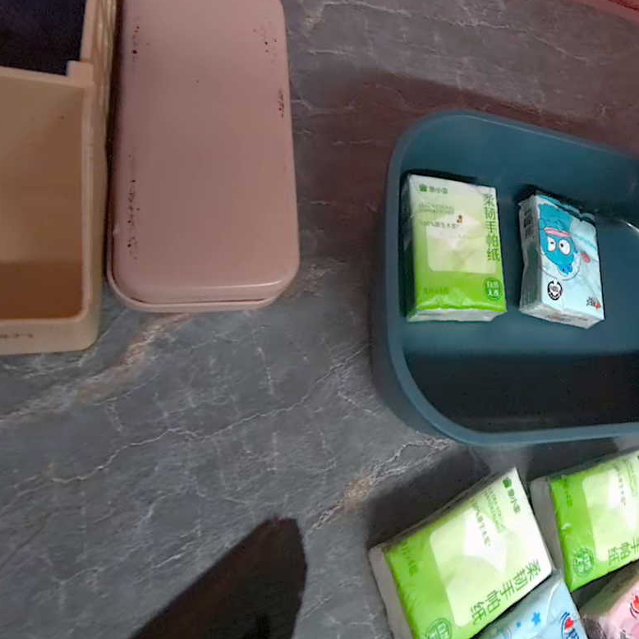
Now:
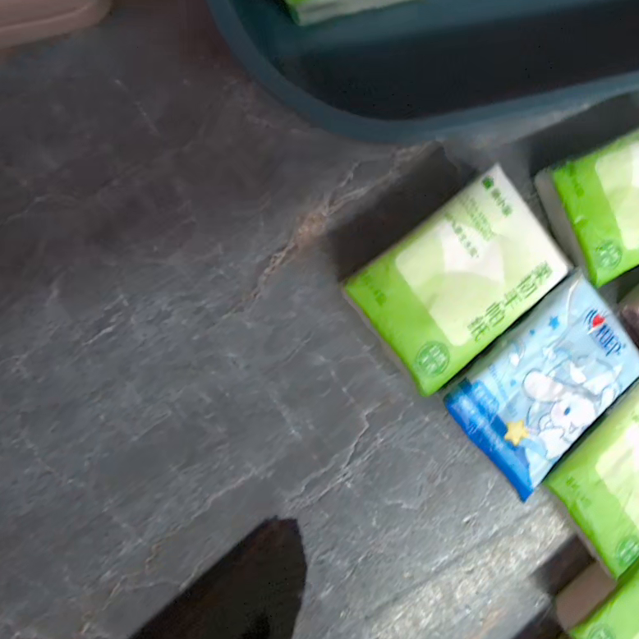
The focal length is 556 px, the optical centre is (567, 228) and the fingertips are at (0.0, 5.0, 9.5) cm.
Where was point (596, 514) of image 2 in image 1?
out of view
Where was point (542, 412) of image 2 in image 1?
out of view
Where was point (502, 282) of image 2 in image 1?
[502, 572]
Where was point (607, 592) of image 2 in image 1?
out of view
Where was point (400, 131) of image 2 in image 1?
[449, 425]
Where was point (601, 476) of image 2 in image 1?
out of view
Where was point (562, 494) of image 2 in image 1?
out of view
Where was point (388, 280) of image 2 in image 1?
[421, 553]
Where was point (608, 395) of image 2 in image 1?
out of view
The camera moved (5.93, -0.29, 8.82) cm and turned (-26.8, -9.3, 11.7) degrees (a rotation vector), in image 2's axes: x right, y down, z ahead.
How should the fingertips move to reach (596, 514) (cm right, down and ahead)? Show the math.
In image 1: out of view, so can't triangulate
Depth by eye ≈ 22.3 cm
Right of the camera ≈ 1.2 cm
Down from the camera ≈ 10.8 cm
From the fingertips = (right, down, depth) - fingertips = (1.2, 10.8, 22.3) - (0.0, 5.0, 9.5) = (1.2, 5.8, 12.8) cm
Between the fingers? no
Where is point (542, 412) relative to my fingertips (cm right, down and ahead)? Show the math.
In image 1: out of view, so can't triangulate
Depth by eye ≈ 21.7 cm
Right of the camera ≈ -1.0 cm
Down from the camera ≈ 6.7 cm
From the fingertips = (right, down, depth) - fingertips = (-1.0, 6.7, 21.7) - (0.0, 5.0, 9.5) = (-1.0, 1.7, 12.2) cm
Between the fingers? no
